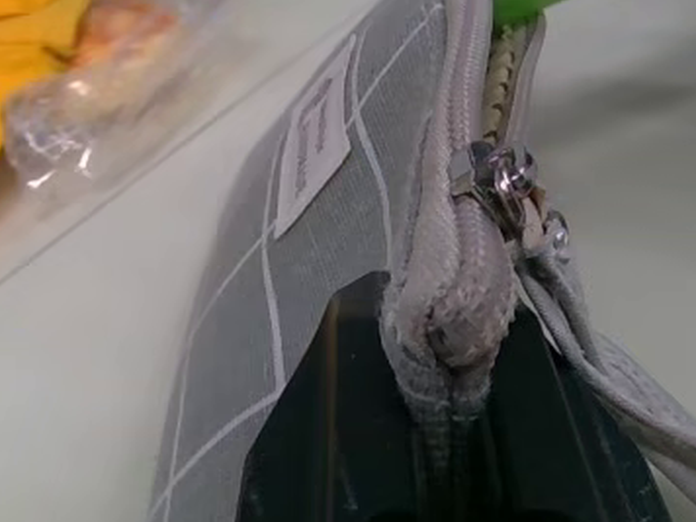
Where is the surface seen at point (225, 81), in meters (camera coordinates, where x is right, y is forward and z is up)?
(-0.060, 0.374, 0.088)

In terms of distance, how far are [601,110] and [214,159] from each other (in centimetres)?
15.2

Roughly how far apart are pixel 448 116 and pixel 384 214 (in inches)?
1.15

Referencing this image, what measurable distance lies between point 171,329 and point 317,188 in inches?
3.81

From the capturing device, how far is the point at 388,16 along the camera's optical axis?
0.163m

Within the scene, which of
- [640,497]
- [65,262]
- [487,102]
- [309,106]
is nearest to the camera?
[640,497]

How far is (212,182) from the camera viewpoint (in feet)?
0.983

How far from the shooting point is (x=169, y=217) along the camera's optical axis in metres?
0.288

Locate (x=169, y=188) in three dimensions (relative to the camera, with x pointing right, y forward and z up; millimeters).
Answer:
(-72, 307, 29)

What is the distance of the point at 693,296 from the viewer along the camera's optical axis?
0.171 m

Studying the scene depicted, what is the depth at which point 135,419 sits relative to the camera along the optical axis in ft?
0.663

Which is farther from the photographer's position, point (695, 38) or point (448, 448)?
point (695, 38)

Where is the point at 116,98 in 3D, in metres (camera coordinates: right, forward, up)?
(-0.105, 0.347, 0.074)

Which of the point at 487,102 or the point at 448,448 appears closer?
the point at 448,448

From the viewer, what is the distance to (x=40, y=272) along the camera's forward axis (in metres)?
0.287

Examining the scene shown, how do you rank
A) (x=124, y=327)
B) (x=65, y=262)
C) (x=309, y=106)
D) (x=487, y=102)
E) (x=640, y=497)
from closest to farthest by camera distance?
(x=640, y=497) → (x=487, y=102) → (x=309, y=106) → (x=124, y=327) → (x=65, y=262)

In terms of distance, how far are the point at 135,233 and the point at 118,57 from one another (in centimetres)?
11.2

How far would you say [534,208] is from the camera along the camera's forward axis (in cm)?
8.5

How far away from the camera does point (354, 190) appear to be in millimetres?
138

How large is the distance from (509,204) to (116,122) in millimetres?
291

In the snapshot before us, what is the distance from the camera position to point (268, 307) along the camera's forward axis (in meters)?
0.150

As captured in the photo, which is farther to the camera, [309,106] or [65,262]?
[65,262]

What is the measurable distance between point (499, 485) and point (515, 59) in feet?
0.316
